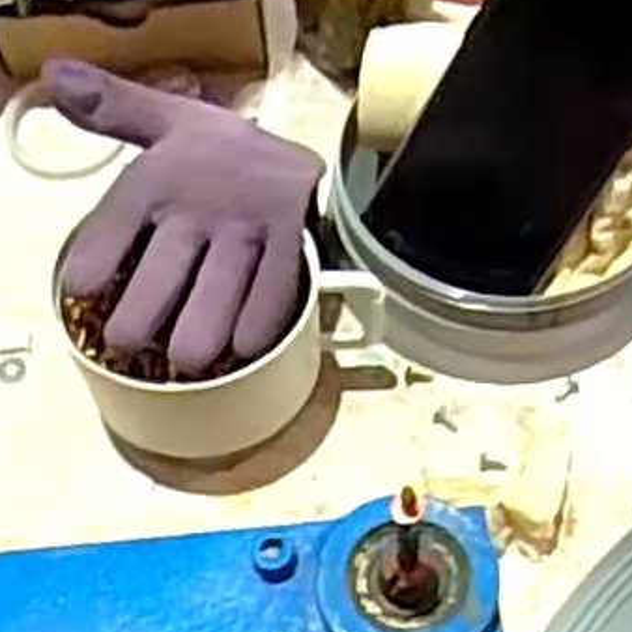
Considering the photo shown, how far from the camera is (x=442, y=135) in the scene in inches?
21.76

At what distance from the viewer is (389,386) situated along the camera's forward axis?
580mm

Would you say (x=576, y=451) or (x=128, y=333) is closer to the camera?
(x=128, y=333)

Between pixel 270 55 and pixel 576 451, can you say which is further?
pixel 270 55

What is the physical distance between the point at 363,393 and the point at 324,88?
186 mm

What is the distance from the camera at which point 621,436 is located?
563 millimetres

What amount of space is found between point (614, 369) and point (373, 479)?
0.417 feet

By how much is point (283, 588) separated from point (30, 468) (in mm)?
251

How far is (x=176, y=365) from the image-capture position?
0.512 metres

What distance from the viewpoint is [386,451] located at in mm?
561

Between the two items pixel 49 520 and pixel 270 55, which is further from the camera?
pixel 270 55

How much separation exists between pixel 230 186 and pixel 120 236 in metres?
0.051

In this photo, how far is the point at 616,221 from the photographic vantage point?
55.8cm

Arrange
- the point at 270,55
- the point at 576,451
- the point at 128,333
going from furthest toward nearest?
the point at 270,55, the point at 576,451, the point at 128,333

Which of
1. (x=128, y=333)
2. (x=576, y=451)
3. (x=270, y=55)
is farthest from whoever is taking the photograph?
(x=270, y=55)

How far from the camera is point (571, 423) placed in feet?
1.857

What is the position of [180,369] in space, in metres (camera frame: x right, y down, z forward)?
(-0.054, 0.022, 0.514)

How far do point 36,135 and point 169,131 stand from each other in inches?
5.06

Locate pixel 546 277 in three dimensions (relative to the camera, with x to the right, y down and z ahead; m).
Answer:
(0.103, -0.017, 0.560)

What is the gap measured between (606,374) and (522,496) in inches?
3.48

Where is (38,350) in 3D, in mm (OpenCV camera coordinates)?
(-127, 17, 598)

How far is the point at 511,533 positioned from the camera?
1.729 ft

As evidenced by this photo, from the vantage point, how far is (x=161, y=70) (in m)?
0.672
